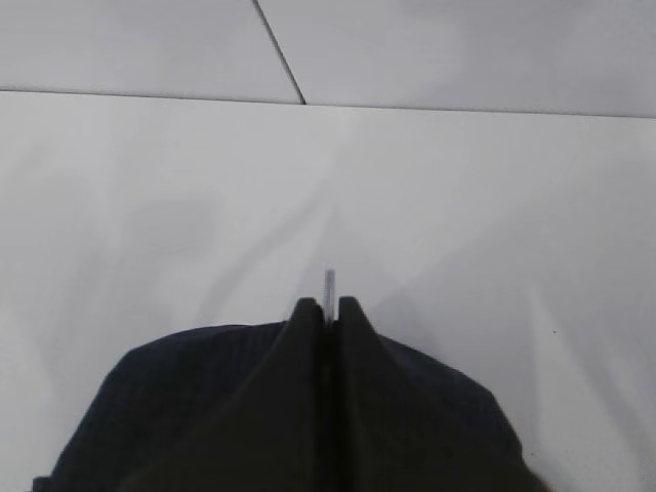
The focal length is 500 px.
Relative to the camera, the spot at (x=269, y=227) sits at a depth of 35.2 cm.
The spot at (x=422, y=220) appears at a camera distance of 32.3 cm.
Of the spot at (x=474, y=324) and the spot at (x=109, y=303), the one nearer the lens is the spot at (x=474, y=324).
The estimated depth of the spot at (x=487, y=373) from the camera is 27.8 cm.
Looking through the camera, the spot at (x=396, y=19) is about 27.8 cm away.
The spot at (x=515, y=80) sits 30.4 cm from the camera.
